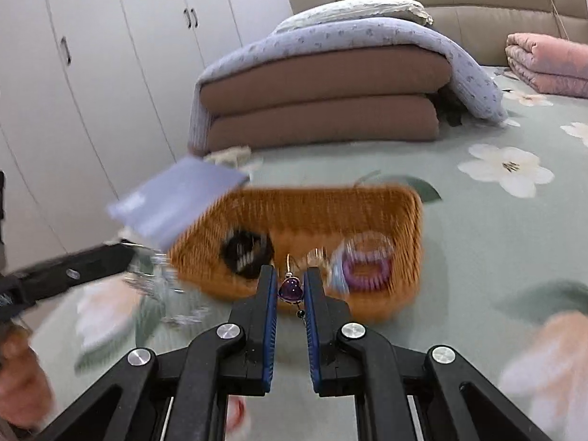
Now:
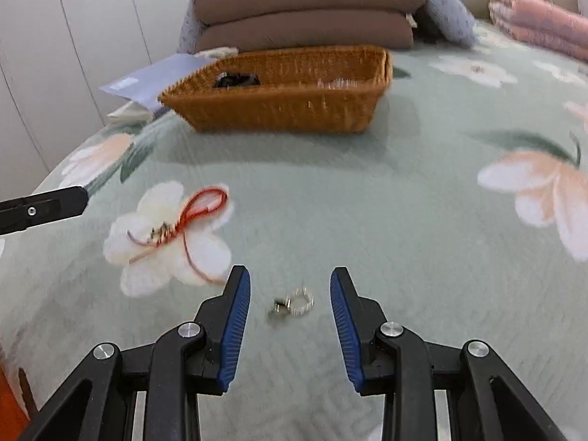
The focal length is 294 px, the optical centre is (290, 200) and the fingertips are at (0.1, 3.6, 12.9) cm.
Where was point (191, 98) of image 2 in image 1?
[199, 280]
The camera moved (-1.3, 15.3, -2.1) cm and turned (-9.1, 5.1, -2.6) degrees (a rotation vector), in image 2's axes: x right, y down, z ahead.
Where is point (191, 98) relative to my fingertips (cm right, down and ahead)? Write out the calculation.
In image 1: (199, 280)
Lens distortion: too large to triangulate
Depth by eye ~ 30.9 cm
Right of the camera ~ -11.4 cm
Down from the camera ~ -11.7 cm
Offset = (right, down, depth) - fingertips = (-11.4, -11.7, 30.9) - (0.1, 3.6, 12.9) = (-11.5, -15.3, 18.0) cm
Between the fingers? no
